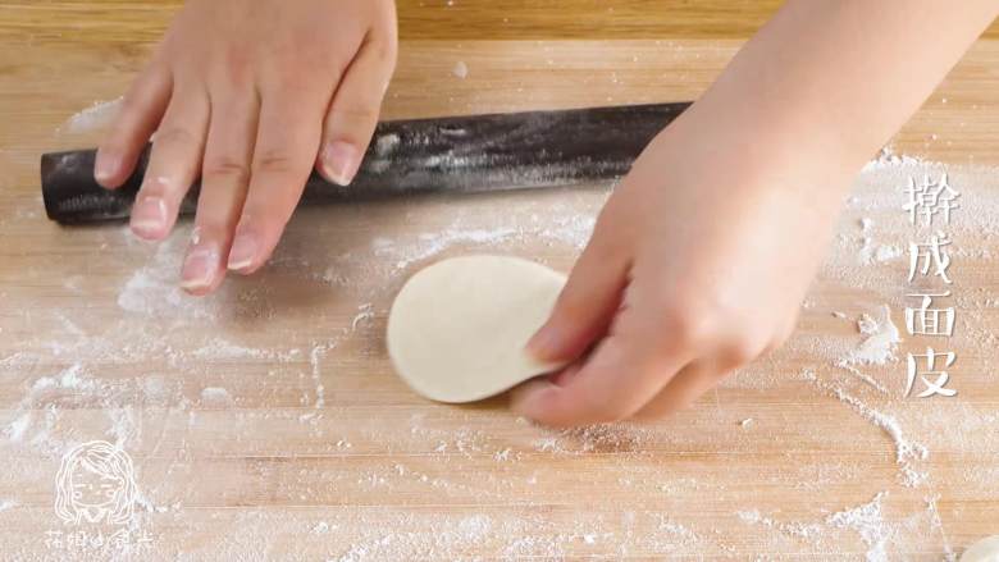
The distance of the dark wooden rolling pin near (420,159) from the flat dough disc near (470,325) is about 3.2 in.
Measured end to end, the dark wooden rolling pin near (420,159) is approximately 10.9 in.
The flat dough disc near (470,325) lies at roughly 23.5 in from the camera.
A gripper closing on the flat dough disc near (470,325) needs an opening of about 3.0 in.
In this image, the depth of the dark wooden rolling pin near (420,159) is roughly 24.9 in.
